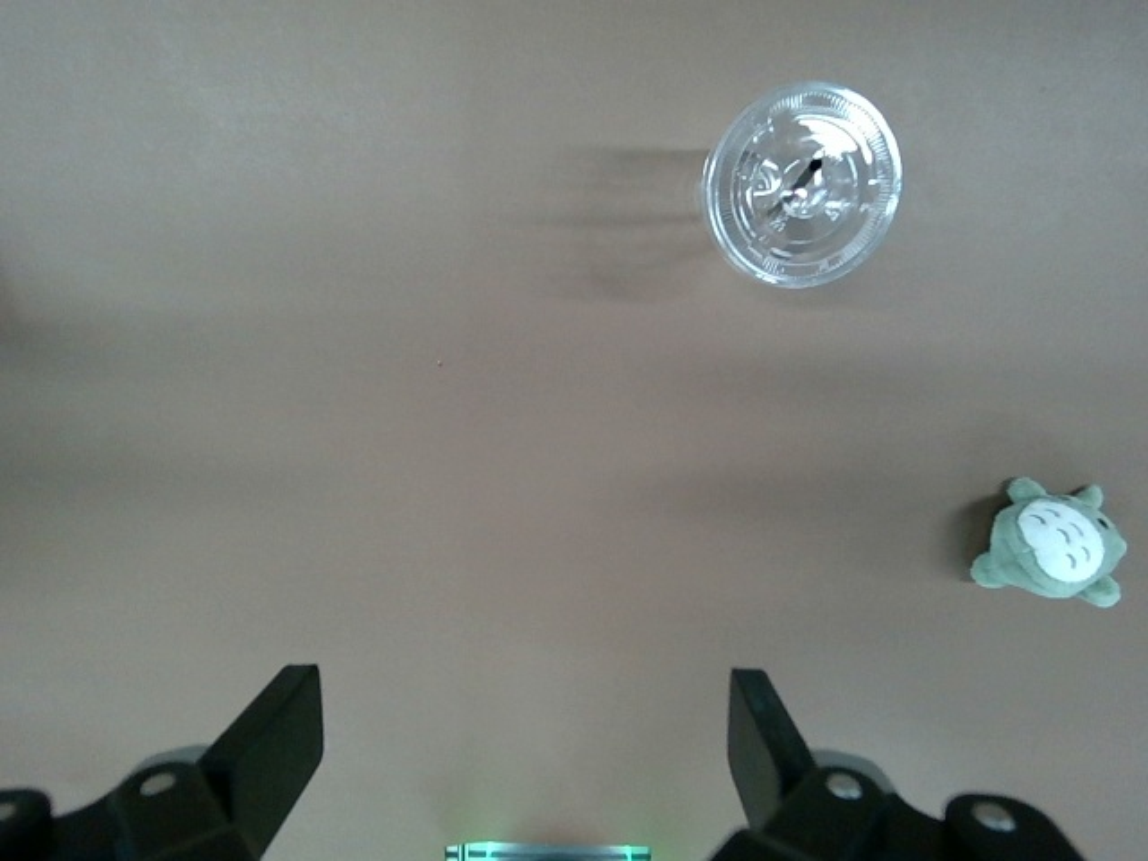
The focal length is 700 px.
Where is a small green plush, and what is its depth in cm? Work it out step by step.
Pixel: (1053, 547)
Edges: (1044, 595), (1061, 496)
Apparent size = √((1061 - 1044)² + (595 - 496)²) = 100 px
Real size ≈ 7.5 cm
Depth = focal length · real size / apparent size = 700 · 7.5 / 100 = 52.5 cm
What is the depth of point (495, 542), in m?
0.561
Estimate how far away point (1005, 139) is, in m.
0.474
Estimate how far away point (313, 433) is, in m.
0.529
